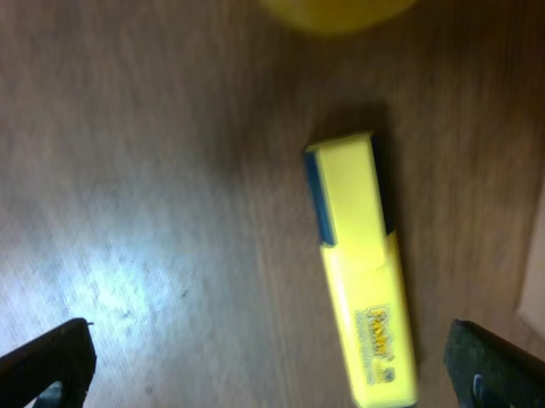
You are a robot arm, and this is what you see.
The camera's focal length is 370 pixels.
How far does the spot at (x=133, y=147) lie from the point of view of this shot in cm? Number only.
12.7

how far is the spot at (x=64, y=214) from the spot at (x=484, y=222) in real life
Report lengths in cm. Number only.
15.4

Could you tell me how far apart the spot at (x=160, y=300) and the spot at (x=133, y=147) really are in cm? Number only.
6.2

